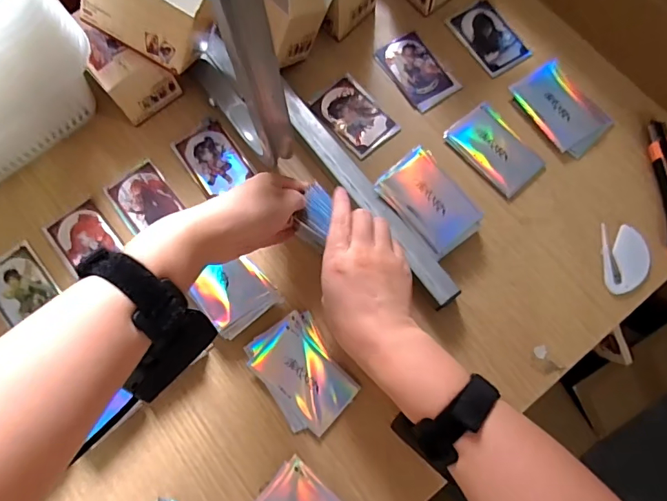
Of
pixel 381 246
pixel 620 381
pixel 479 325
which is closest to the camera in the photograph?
pixel 381 246

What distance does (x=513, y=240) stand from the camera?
1.532 ft

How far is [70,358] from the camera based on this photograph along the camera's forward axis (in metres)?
0.227

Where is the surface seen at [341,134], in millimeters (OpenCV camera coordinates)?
(9, -127, 503)

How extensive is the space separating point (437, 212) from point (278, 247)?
0.164m

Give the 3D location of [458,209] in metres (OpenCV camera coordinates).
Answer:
(0.123, -0.040, 0.446)

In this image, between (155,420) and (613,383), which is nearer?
(155,420)

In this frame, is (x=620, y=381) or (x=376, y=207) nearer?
(x=376, y=207)

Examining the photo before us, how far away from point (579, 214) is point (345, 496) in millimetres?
367

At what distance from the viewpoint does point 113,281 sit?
0.879ft

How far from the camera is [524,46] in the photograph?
1.754 ft

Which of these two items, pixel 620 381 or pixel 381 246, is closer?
pixel 381 246

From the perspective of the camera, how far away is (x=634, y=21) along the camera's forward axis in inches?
18.14

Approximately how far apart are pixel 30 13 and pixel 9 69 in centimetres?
4.7

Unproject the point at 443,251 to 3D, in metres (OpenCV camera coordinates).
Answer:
(0.108, 0.001, 0.445)

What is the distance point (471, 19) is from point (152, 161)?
0.405 m

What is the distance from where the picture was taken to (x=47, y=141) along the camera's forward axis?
19.40 inches

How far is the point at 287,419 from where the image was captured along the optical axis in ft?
1.391

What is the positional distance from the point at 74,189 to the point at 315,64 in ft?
0.982

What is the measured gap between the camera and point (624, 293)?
1.467 feet

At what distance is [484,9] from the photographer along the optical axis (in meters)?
0.542

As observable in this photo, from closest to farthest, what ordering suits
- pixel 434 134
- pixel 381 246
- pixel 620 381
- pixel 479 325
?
pixel 381 246 < pixel 479 325 < pixel 434 134 < pixel 620 381

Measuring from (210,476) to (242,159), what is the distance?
0.318 m
